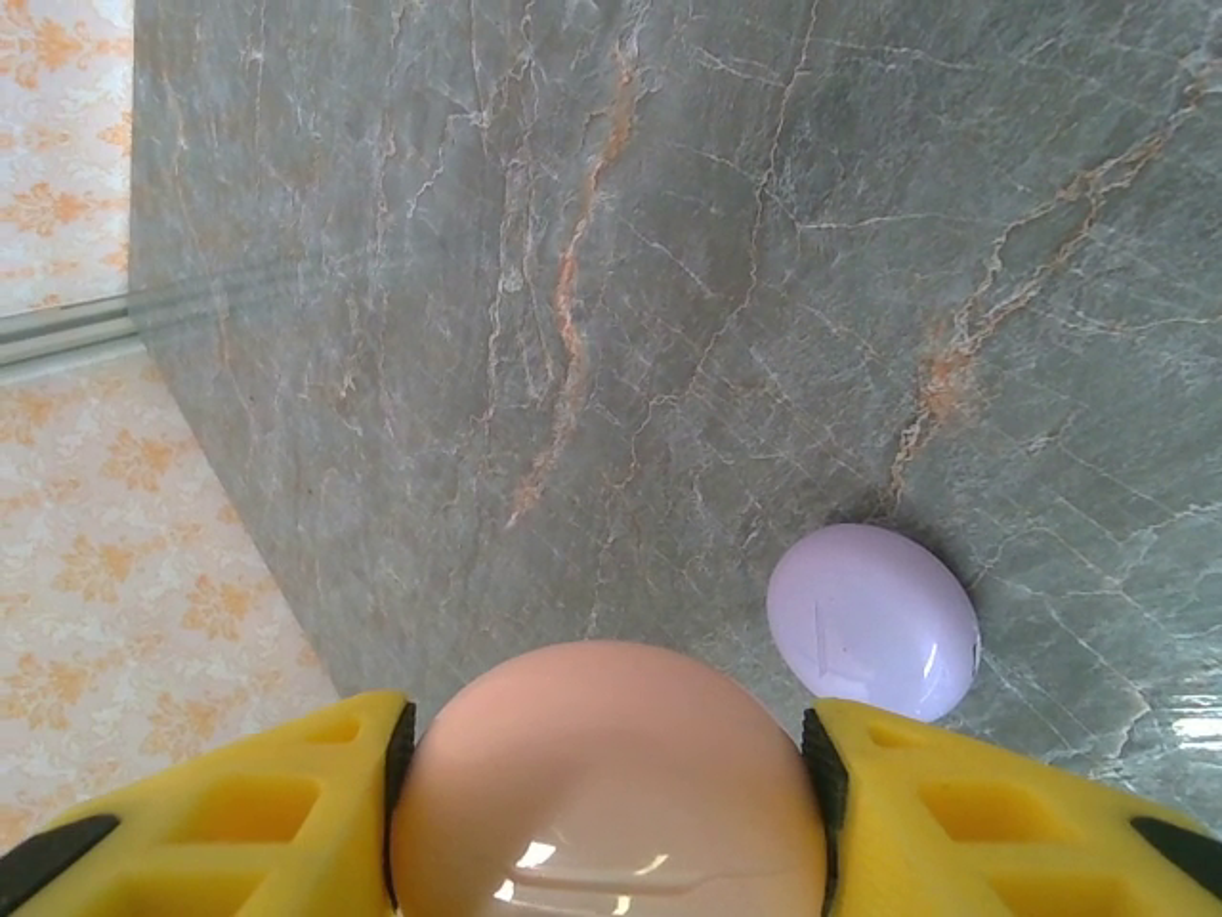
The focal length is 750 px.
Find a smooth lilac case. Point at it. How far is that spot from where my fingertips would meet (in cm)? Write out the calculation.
Where the fingertips would meet: pixel (621, 733), depth ≈ 9.3 cm
Smooth lilac case: pixel (871, 619), depth ≈ 16.2 cm
Ahead = object depth − fingertip depth = 16.2 − 9.3 = 6.9 cm
Right of the fingertips ≈ 5.5 cm
Down from the fingertips ≈ 0.1 cm
Distance = √(ahead² + right² + down²) = √(6.9² + 5.5² + 0.1²) = 8.8 cm
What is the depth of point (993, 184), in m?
0.13
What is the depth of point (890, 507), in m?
0.17
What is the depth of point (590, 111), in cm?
18.9
